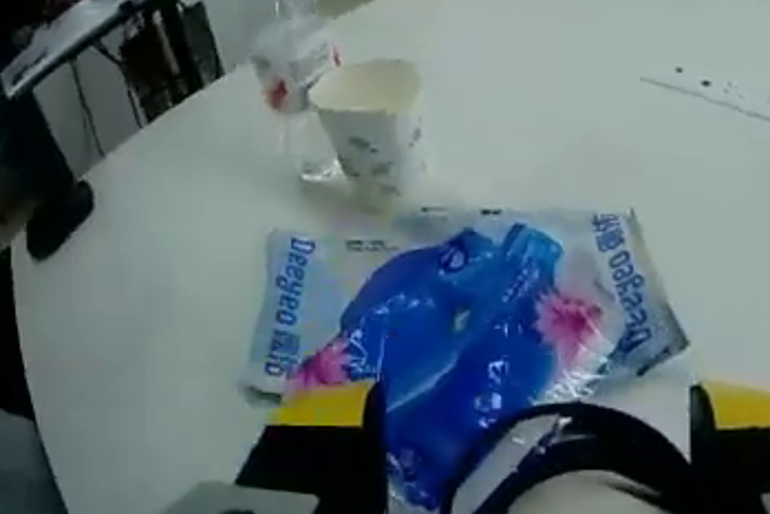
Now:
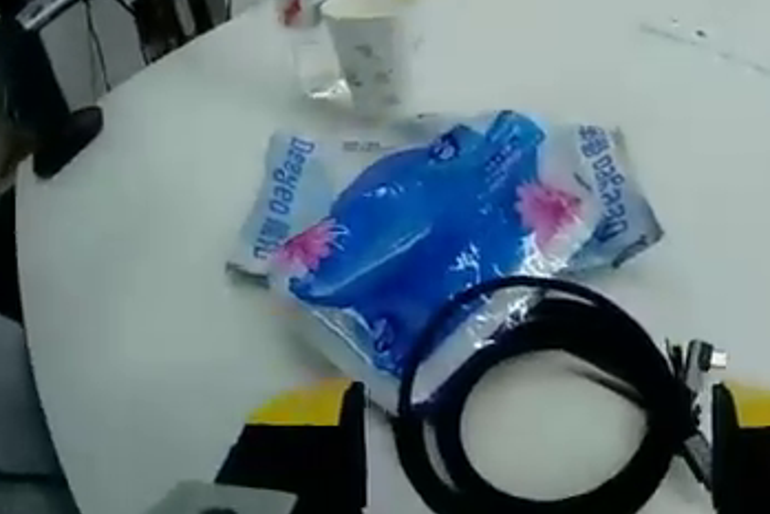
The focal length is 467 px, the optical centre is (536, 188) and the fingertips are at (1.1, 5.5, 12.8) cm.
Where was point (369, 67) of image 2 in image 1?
[366, 159]
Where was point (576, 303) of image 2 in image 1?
[605, 422]
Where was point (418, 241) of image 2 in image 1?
[440, 377]
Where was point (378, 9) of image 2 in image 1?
[371, 100]
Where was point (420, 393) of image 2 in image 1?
out of view
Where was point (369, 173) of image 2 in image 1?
[377, 278]
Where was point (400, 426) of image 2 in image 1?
out of view
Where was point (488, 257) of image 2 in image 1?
[512, 374]
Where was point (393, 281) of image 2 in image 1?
[418, 417]
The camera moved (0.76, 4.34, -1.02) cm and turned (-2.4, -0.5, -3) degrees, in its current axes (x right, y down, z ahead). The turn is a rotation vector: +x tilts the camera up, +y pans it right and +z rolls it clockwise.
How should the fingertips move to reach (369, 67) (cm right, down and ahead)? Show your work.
Match in image 1: (366, 159)
Lens distortion: too large to triangulate
Depth by eye ≈ 27.7 cm
Right of the camera ≈ -10.6 cm
Down from the camera ≈ -7.7 cm
Offset = (right, down, depth) − fingertips = (-10.6, -7.7, 27.7) − (1.1, 5.5, 12.8) = (-11.7, -13.2, 14.9) cm
Would closing now pinch that exact spot? no
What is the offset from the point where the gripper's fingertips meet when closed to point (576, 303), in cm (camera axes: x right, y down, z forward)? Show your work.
Match in image 1: (605, 422)
Lens distortion: too large to triangulate
Depth by eye ≈ 18.8 cm
Right of the camera = (x − centre x) × depth ÷ focal length = (576 − 536) × 18.8 ÷ 467 = 1.6 cm
Down from the camera = (y − centre y) × depth ÷ focal length = (303 − 188) × 18.8 ÷ 467 = 4.6 cm
Offset = (right, down, depth) − fingertips = (1.6, 4.6, 18.8) − (1.1, 5.5, 12.8) = (0.5, -0.9, 6.0) cm
Would closing now pinch that exact spot? no
